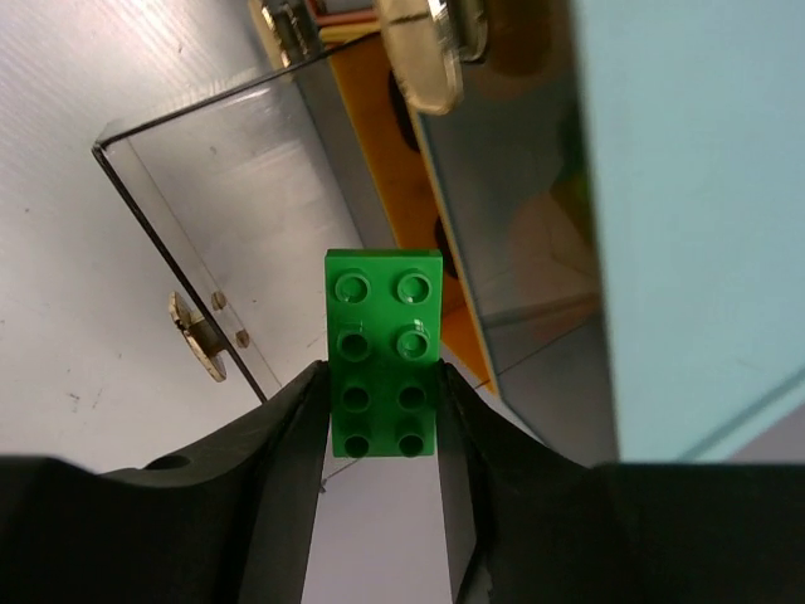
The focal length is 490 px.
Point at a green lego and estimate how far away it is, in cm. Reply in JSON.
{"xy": [384, 292], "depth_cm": 13.3}
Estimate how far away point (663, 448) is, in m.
0.163
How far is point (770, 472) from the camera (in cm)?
3.3
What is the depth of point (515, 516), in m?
0.048
